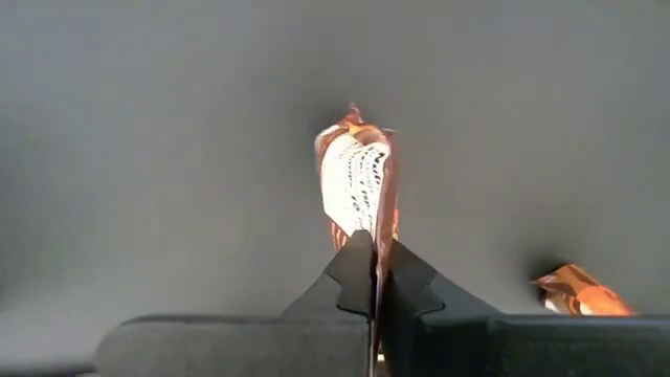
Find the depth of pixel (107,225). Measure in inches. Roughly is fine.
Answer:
8 inches
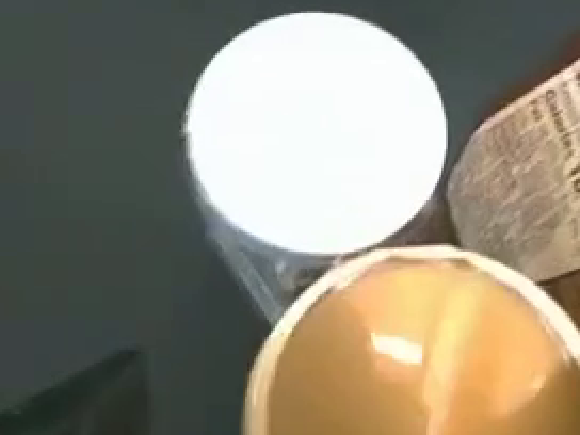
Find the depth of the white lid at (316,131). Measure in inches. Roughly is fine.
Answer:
5 inches
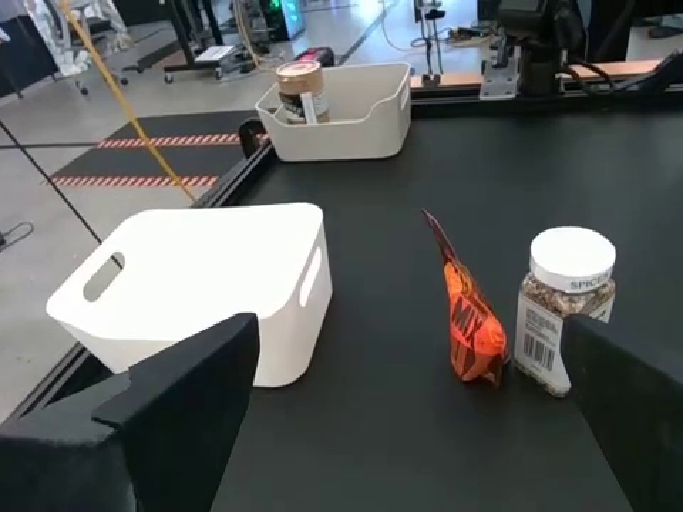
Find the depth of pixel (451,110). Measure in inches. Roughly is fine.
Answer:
26 inches
